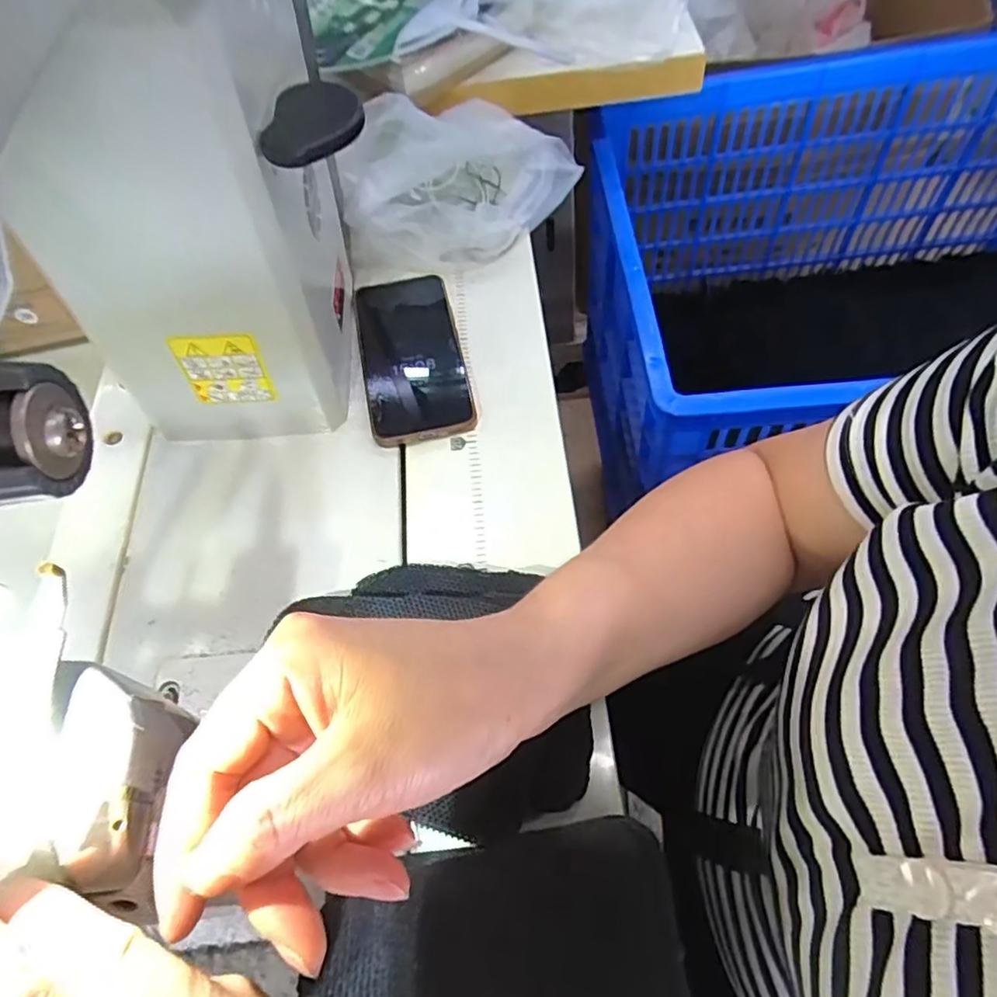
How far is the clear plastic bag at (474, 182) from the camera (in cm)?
53.3
